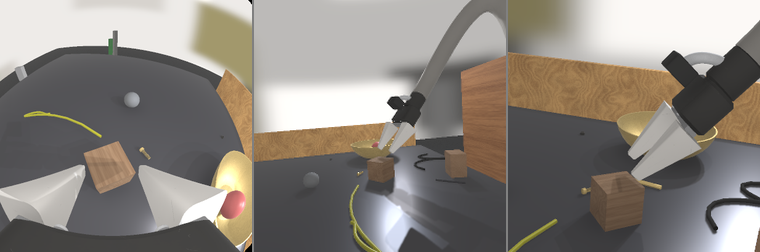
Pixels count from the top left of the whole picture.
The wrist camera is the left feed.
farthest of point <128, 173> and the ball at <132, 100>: ball at <132, 100>
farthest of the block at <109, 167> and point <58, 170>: point <58, 170>
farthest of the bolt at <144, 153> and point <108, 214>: bolt at <144, 153>
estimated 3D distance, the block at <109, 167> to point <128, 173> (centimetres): 2.5
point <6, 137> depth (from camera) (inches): 7.4
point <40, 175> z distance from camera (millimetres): 156
